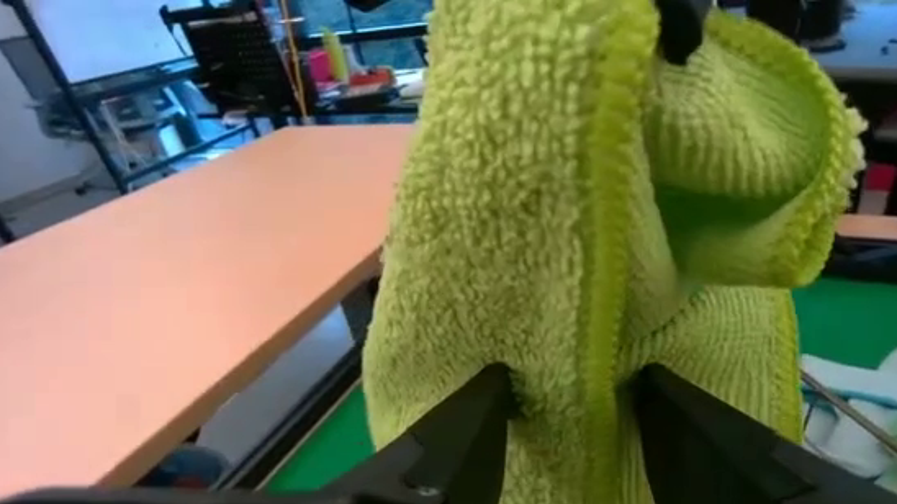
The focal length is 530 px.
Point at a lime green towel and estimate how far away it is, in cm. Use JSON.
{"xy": [622, 202], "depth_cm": 8.4}
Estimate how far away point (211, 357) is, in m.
0.580
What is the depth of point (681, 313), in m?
0.110
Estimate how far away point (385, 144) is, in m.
1.245
